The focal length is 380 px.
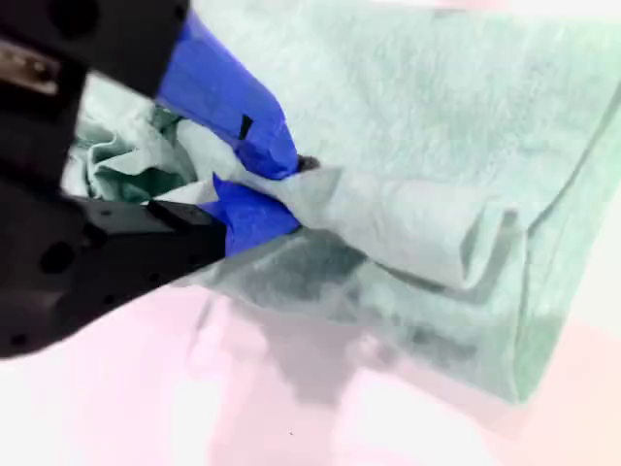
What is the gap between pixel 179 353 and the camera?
0.15 metres

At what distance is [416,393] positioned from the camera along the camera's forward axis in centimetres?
9.4

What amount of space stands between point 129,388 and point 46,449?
10.3 cm

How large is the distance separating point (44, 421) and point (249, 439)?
0.17 metres

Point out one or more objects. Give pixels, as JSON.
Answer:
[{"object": "tshirt", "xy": [418, 184]}]

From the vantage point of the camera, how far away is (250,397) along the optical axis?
0.416ft

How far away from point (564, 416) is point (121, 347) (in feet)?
0.57

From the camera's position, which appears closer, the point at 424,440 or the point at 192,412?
the point at 424,440

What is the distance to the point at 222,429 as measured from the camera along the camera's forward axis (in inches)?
5.26

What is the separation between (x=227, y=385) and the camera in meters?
0.13

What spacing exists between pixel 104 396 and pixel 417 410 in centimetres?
16.0

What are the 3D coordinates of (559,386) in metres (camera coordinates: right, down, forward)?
(0.052, 0.032, 0.080)

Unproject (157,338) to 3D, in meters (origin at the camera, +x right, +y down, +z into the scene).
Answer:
(-0.066, 0.042, 0.160)

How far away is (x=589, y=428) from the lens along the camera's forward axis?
3.02 inches

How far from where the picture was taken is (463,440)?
87 millimetres

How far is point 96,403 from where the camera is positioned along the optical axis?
0.618 feet

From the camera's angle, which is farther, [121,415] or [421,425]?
[121,415]

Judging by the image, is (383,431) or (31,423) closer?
(383,431)
